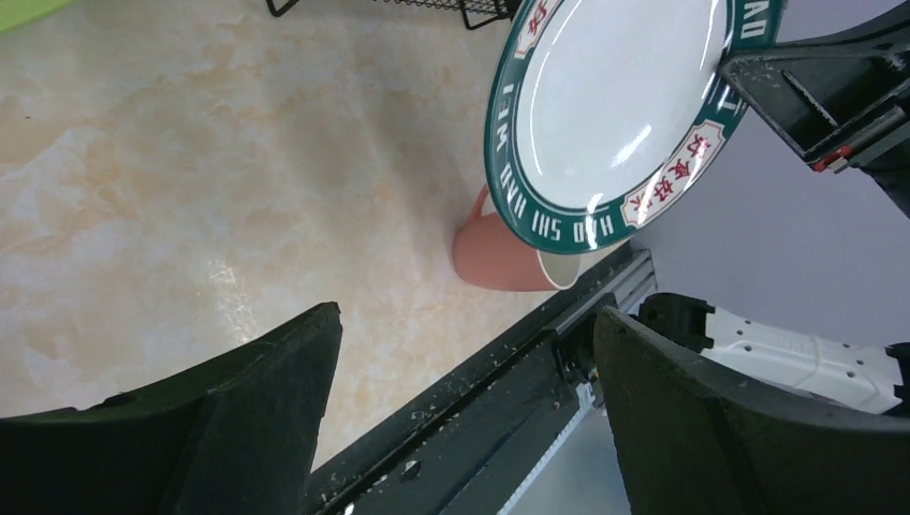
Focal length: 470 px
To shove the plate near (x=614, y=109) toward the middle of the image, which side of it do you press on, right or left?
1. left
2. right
2. right

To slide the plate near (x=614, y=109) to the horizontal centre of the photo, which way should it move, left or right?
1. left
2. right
1. left

